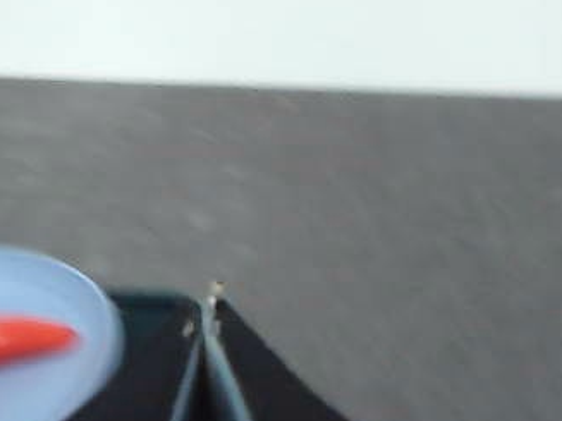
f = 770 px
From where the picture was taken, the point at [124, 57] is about 31 inches away.
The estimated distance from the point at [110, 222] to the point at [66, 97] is 10 inches.
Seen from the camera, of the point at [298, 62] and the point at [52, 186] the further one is the point at [298, 62].
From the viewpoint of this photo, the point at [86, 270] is 20 inches away.
